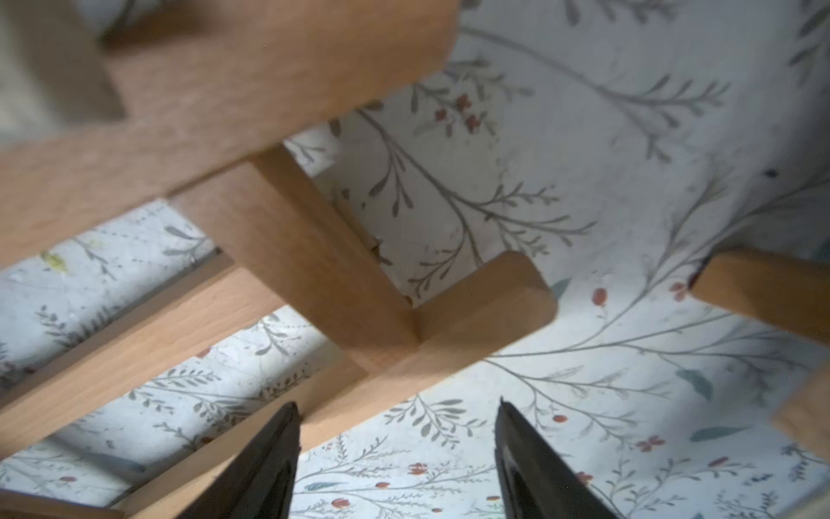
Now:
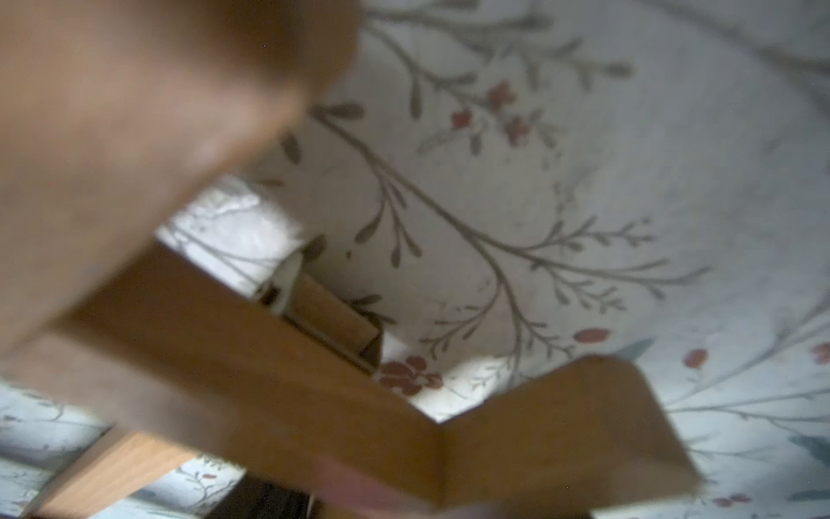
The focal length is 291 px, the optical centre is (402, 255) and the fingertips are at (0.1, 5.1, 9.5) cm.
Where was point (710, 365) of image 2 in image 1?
[609, 303]
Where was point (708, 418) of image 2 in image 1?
[617, 354]
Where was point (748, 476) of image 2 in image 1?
[656, 414]
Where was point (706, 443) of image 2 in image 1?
[620, 380]
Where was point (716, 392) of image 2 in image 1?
[618, 327]
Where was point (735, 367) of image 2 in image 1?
[626, 304]
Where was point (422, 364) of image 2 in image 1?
[410, 301]
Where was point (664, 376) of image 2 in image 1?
[581, 313]
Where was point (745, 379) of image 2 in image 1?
[634, 316]
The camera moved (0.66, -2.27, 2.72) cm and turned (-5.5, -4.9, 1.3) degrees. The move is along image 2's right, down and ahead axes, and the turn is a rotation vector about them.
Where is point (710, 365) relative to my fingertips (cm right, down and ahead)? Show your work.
Match in image 1: (609, 303)
Lens distortion: small
With the camera's turn undone = (609, 303) rotated by (5.5, 4.9, -1.3) degrees = (647, 272)
Shift in y = 272 − 365 = -93 px
Pixels from centre = 272 − 255 = 17 px
Depth = (focal length × move down − pixels from centre × move ahead) ÷ shift = (291 × (-2.27) − 17 × 2.72) ÷ (-93) = (-660.57 − 46.24) ÷ (-93) = -706.81 ÷ (-93) = 7.6 cm
Right of the camera ≈ 8.1 cm
Down from the camera ≈ 2.7 cm
From the fingertips = (right, down, depth) − fingertips = (8.1, 2.7, 7.6) − (0.1, 5.1, 9.5) = (8.0, -2.4, -1.9) cm
If I closed now, would that point be between the fingertips? no
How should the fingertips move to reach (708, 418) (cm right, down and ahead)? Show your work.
Match in image 1: (617, 354)
Lens distortion: small
With the camera's turn undone = (617, 354) rotated by (5.5, 4.9, -1.3) degrees = (653, 324)
Shift in y = 324 − 418 = -94 px
Pixels from centre = 324 − 255 = 69 px
Depth = (focal length × move down − pixels from centre × move ahead) ÷ shift = (291 × (-2.27) − 69 × 2.72) ÷ (-94) = (-660.57 − 187.68) ÷ (-94) = -848.25 ÷ (-94) = 9.0 cm
Right of the camera ≈ 9.5 cm
Down from the camera ≈ 4.7 cm
From the fingertips = (right, down, depth) − fingertips = (9.5, 4.7, 9.0) − (0.1, 5.1, 9.5) = (9.4, -0.4, -0.5) cm
If I closed now, would that point be between the fingertips? no
